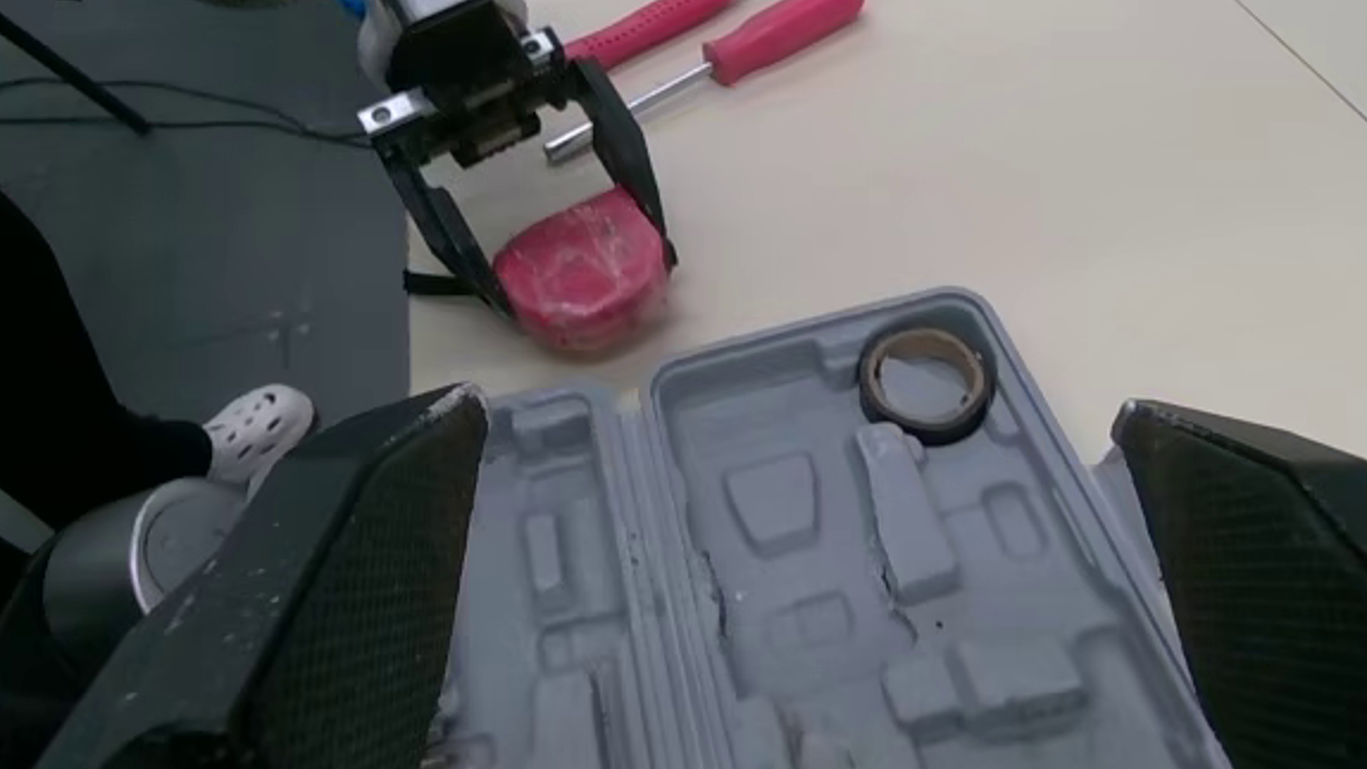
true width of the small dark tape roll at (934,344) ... 43 mm
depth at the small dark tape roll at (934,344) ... 304 mm
